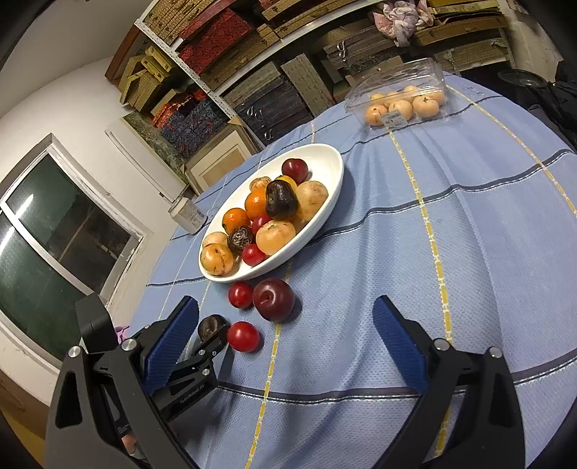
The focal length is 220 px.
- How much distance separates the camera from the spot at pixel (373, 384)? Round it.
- It's about 12 centimeters away.
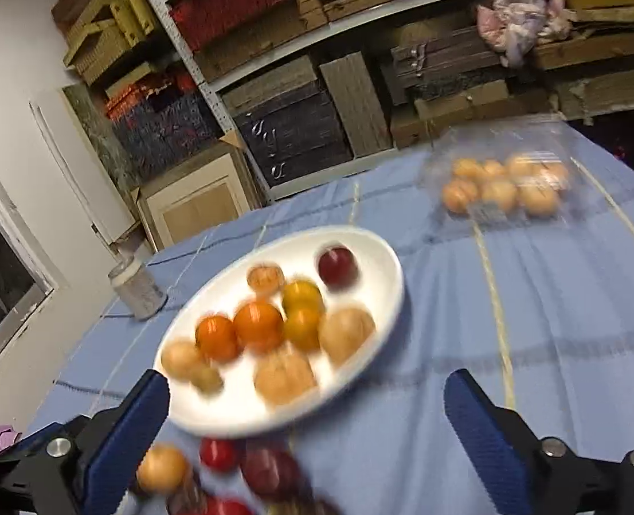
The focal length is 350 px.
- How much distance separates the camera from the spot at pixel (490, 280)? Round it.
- It's about 28 centimeters away.
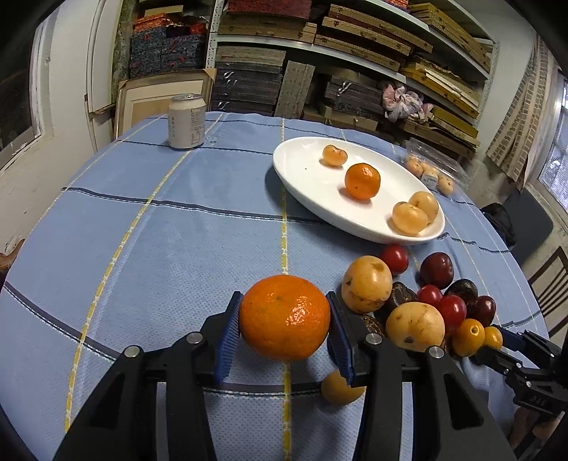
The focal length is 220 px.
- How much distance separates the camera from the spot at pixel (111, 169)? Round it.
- It's about 24 centimeters away.
